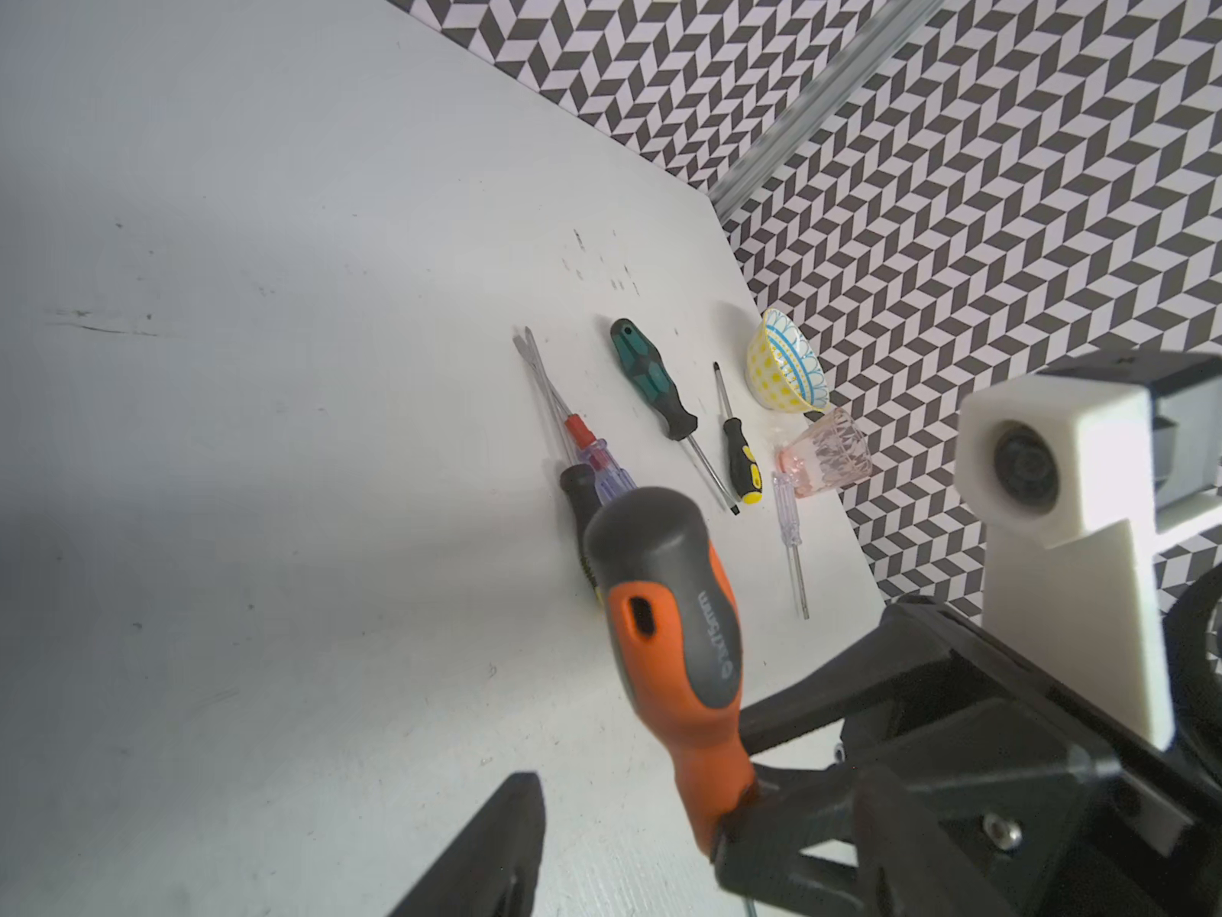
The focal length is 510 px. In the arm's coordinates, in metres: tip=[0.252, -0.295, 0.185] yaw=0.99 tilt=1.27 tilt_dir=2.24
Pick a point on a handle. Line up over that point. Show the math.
Handle: at (671, 602)
Going straight down, the gripper lands at: (346, 844)
Offset right in the image ~ -0.010 m (measured parallel to the ground, though from here the point appears right of the landing spot)
Offset up in the image ~ 0.026 m
Image right, in the arm's axes = (cos(yaw), sin(yaw)) = (cos(0.99), sin(0.99)) = (0.549, 0.836)
Image up, in the arm's axes = (-sin(yaw), cos(yaw)) = (-0.836, 0.549)
Move = offset right * image right + offset up * image up = -0.010 * (0.549, 0.836) + 0.026 * (-0.836, 0.549) = (-0.027, 0.006) m
New position = tip + move = (0.252, -0.295) + (-0.027, 0.006) = (0.225, -0.289) m
Distance to move = sqrt((-0.027)**2 + 0.006**2) = 0.028 m
Lined up to begin with (within 0.02 m)? 0.028 >= 0.02, so no
